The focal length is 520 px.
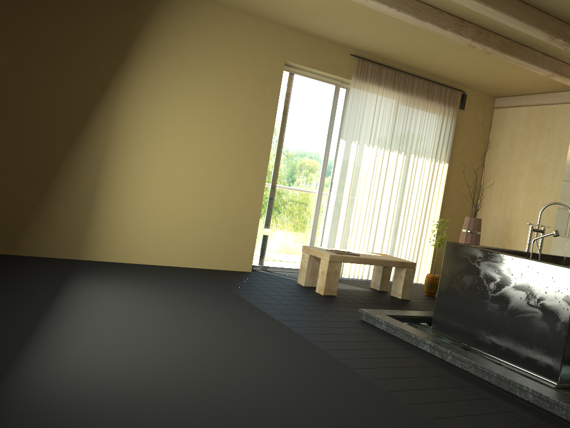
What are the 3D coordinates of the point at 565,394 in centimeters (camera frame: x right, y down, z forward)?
(165, 107, 311)

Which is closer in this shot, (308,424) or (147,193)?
(308,424)

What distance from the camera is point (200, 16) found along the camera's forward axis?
5081mm

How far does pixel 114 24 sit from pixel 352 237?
345cm

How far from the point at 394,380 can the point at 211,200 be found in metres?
3.01

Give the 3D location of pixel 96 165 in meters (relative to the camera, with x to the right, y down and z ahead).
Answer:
(-1.74, -0.45, 4.79)

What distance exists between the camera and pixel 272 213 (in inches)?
233

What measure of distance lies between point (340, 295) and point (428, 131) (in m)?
2.67

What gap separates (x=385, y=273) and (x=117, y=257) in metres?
2.84

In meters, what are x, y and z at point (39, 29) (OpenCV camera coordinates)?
(-2.11, -1.59, 4.43)

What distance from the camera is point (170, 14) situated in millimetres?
4939

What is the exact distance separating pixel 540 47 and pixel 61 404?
4958 millimetres

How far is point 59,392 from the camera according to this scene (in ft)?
6.87

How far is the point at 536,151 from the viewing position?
6.52 m

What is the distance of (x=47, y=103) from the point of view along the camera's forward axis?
4533mm

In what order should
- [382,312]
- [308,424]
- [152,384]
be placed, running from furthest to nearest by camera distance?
[382,312] > [152,384] > [308,424]

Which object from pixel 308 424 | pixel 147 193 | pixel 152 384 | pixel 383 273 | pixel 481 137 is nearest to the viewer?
pixel 308 424

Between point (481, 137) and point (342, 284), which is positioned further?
point (481, 137)

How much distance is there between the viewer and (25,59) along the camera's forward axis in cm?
441

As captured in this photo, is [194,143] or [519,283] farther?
[194,143]

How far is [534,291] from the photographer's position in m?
3.38

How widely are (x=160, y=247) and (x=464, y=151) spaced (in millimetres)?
4247

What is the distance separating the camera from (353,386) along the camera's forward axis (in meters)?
2.70
